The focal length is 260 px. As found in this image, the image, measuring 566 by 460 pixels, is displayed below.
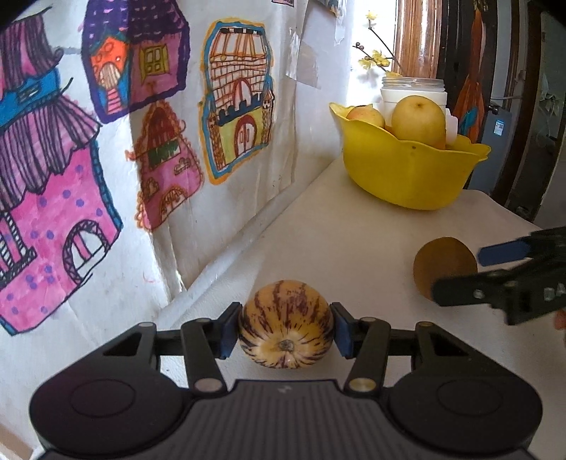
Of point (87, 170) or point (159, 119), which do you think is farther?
point (159, 119)

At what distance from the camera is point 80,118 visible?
0.065 m

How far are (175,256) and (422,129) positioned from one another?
0.226 metres

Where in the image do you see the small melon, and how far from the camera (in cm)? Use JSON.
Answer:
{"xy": [286, 324], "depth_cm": 12.1}

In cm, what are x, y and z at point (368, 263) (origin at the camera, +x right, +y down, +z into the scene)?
(7.3, 1.5, 22.4)

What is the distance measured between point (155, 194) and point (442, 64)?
0.680 metres

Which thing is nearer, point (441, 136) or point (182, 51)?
point (182, 51)

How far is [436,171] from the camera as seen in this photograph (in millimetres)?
234

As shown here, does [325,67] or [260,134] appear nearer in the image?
[260,134]

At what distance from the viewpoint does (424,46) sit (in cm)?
28.0

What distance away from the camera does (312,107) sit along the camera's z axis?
0.890 ft

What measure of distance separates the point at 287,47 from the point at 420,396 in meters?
0.239

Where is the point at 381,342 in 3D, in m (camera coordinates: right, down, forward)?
(0.034, 0.034, 0.084)

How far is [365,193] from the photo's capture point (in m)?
0.322

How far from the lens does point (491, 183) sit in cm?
139.3

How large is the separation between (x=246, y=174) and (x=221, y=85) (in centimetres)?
7.0

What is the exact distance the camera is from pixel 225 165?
156mm

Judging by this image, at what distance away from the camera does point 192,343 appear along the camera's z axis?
0.084m
